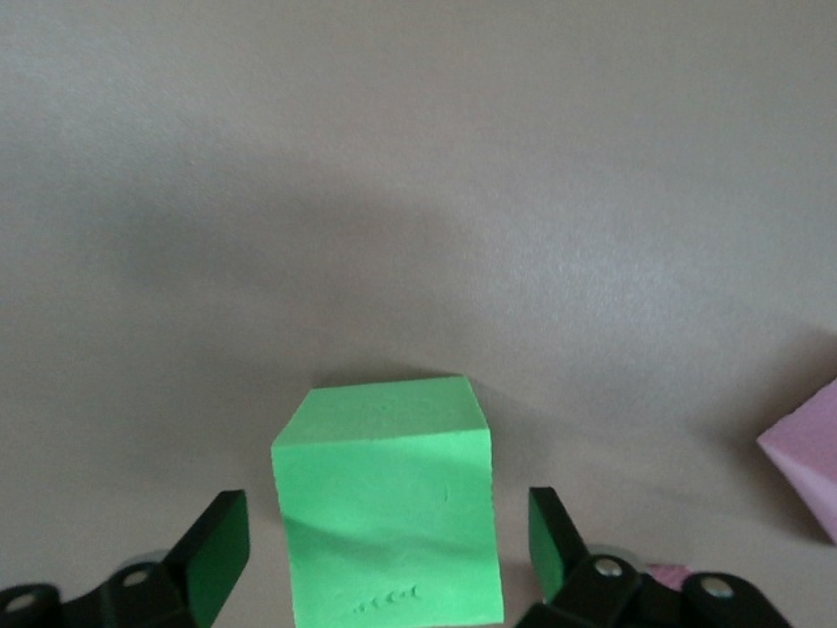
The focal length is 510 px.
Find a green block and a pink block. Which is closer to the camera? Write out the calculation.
Green block: at (382, 465), depth ≈ 14.0 cm
Pink block: at (801, 444), depth ≈ 18.6 cm
Comparison: 14.0 < 18.6
Closer to the camera: green block
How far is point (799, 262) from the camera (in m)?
0.194
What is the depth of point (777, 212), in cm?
19.1
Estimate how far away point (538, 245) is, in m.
0.191
